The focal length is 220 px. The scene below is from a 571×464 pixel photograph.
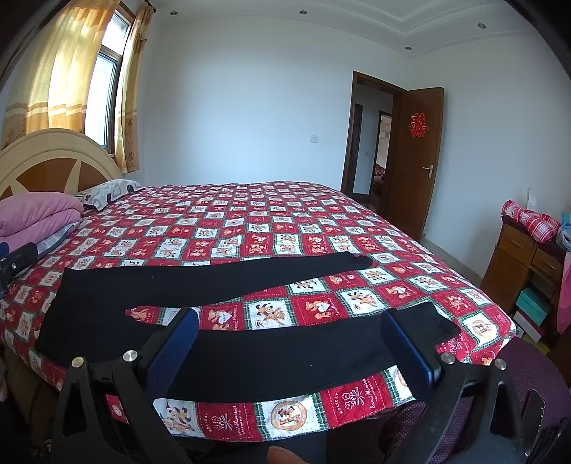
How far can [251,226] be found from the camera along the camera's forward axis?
2.589 ft

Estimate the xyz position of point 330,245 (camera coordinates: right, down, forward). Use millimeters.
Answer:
(141, 0, 715)

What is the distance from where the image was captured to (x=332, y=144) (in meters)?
2.461

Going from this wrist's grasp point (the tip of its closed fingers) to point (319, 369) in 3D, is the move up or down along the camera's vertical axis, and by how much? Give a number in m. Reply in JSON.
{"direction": "down", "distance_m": 0.146}

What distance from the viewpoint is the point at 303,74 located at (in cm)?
199.2

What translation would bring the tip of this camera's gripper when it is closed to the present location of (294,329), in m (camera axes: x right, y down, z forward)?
(0.011, 0.108, 0.232)

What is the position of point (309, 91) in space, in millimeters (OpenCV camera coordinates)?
(251, -1811, 2109)

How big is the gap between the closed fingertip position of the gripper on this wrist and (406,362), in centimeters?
7.5

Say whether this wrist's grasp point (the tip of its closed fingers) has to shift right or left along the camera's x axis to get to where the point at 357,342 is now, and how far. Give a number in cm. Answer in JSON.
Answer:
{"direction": "right", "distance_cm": 11.1}

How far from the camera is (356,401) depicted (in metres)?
0.236

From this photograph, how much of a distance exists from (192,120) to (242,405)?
8.493 feet

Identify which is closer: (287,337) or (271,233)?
(287,337)

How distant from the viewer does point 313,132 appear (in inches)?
92.82

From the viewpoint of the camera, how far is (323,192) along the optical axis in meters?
1.403

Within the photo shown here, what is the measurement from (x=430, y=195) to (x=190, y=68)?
313.9 cm

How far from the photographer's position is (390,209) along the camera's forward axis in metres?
2.927

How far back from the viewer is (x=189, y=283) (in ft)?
1.527

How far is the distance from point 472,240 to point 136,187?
3.042m

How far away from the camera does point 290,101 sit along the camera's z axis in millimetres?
2133

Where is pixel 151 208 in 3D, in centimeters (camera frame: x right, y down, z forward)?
(-68.5, -18.7, 94.1)

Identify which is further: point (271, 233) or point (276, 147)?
point (276, 147)

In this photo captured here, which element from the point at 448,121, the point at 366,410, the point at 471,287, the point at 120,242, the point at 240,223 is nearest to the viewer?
the point at 366,410

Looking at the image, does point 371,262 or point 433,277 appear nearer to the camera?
point 433,277

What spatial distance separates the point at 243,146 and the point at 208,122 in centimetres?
50.5

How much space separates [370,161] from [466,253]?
3097mm

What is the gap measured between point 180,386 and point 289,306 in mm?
252

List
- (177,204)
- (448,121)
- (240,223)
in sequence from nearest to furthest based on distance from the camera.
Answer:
(240,223) < (177,204) < (448,121)
